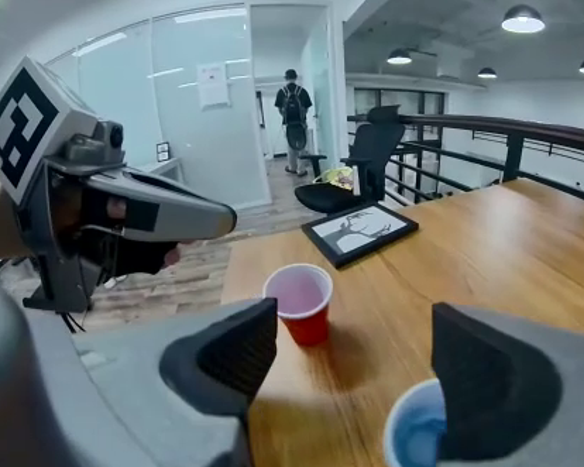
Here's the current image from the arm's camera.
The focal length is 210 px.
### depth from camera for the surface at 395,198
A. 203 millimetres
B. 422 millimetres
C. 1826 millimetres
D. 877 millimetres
C

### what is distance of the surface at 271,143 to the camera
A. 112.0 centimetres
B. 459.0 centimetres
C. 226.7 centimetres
B

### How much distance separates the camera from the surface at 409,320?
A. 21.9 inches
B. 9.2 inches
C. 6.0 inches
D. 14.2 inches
B

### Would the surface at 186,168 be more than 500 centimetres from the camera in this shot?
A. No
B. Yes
A

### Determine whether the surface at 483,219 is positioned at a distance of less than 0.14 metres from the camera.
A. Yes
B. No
B

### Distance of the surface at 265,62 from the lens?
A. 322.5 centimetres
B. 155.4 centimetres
A

